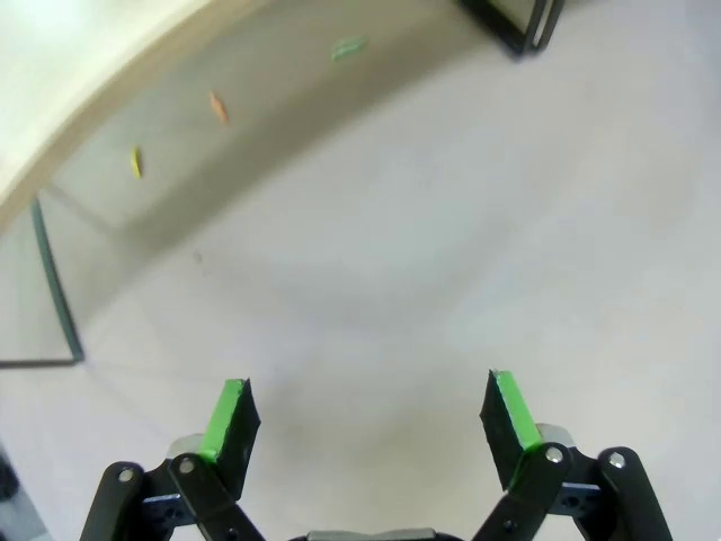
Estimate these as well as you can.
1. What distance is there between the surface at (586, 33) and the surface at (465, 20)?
9.8 centimeters
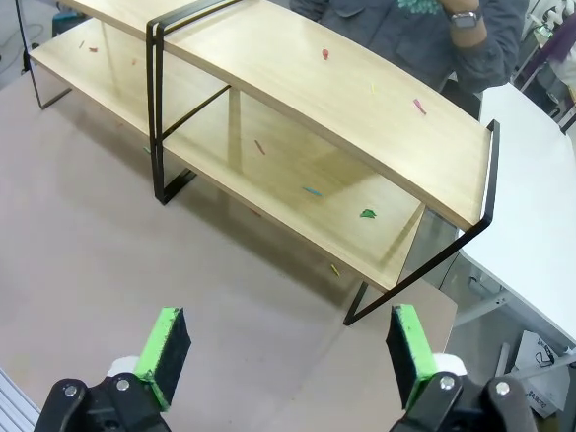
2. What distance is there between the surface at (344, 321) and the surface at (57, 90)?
83.1 centimeters
